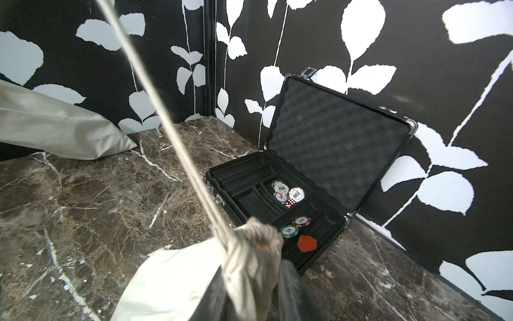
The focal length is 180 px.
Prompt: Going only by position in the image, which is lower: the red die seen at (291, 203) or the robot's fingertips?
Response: the robot's fingertips

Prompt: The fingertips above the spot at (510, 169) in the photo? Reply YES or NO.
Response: NO

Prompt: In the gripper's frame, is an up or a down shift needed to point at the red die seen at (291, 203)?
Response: down

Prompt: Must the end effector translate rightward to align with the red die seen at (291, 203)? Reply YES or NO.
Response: YES

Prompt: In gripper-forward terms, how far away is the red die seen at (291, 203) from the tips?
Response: 11.1 in

